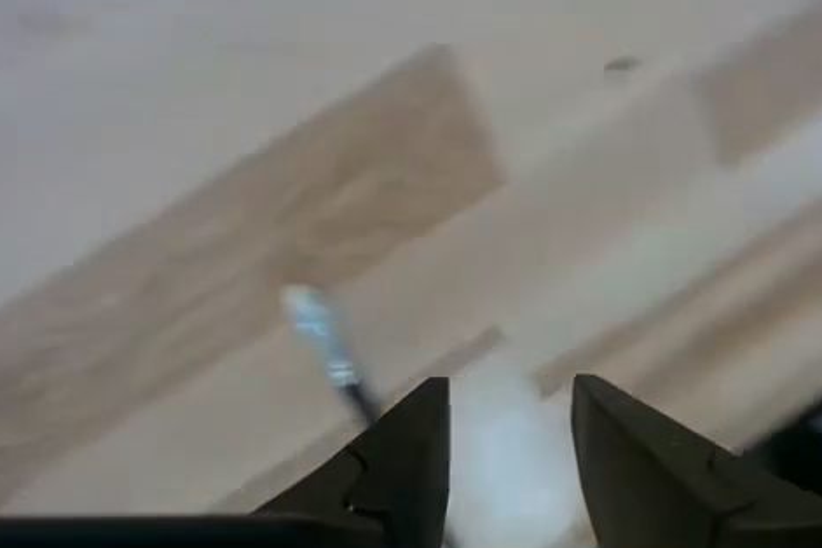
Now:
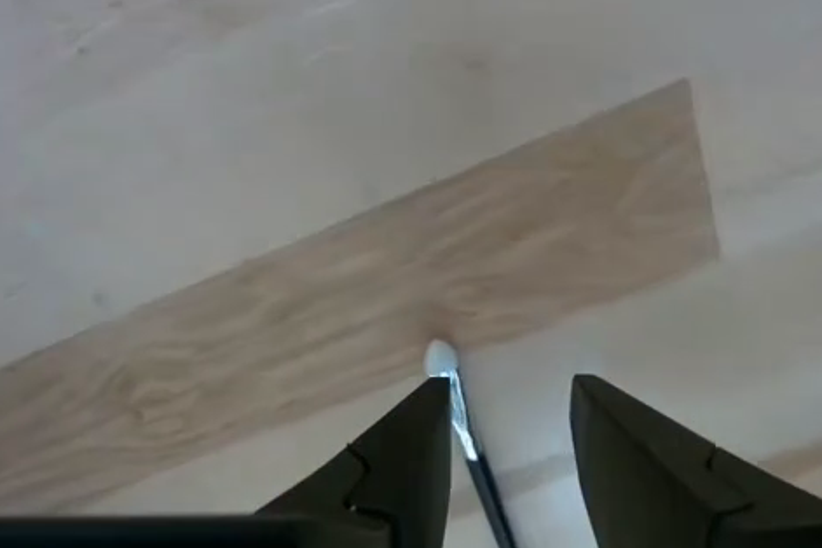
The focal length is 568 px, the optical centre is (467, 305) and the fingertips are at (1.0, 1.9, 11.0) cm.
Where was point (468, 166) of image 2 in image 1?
[288, 132]
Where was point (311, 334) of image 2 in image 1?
[180, 298]
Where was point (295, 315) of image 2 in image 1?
[162, 283]
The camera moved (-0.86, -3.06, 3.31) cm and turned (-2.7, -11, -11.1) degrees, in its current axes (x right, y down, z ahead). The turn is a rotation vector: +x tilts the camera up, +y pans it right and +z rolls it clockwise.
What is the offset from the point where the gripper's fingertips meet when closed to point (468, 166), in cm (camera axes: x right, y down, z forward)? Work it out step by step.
Match in image 1: (288, 132)
Lens distortion: small
Without the rotation = (288, 132) rotated by (2.7, 11, 11.1) degrees = (438, 89)
Disparity in y = 89 − 166 = -77 px
Pixels from centre = 89 − 305 = -216 px
Depth = (focal length × move down − pixels from centre × move ahead) ÷ disparity = (568 × (-3.06) − (-216) × 3.31) ÷ (-77) = (-1738.08 − (-714.96)) ÷ (-77) = -1023.12 ÷ (-77) = 13.3 cm
Right of the camera = (x − centre x) × depth ÷ focal length = (468 − 467) × 13.3 ÷ 568 = 0.0 cm
Down from the camera = (y − centre y) × depth ÷ focal length = (166 − 305) × 13.3 ÷ 568 = -3.3 cm
Offset = (right, down, depth) − fingertips = (0.0, -3.3, 13.3) − (1.0, 1.9, 11.0) = (-1.0, -5.2, 2.3) cm
Between the fingers? no
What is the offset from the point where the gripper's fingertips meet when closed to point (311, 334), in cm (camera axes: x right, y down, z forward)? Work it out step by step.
Match in image 1: (180, 298)
Lens distortion: small
Without the rotation = (180, 298) rotated by (2.7, 11, 11.1) degrees = (313, 231)
Disparity in y = 231 − 334 = -103 px
Pixels from centre = 231 − 305 = -74 px
Depth = (focal length × move down − pixels from centre × move ahead) ÷ disparity = (568 × (-3.06) − (-74) × 3.31) ÷ (-103) = (-1738.08 − (-244.94)) ÷ (-103) = -1493.14 ÷ (-103) = 14.5 cm
Right of the camera = (x − centre x) × depth ÷ focal length = (311 − 467) × 14.5 ÷ 568 = -4.0 cm
Down from the camera = (y − centre y) × depth ÷ focal length = (334 − 305) × 14.5 ÷ 568 = 0.7 cm
Offset = (right, down, depth) − fingertips = (-4.0, 0.7, 14.5) − (1.0, 1.9, 11.0) = (-5.0, -1.2, 3.5) cm
Between the fingers? no
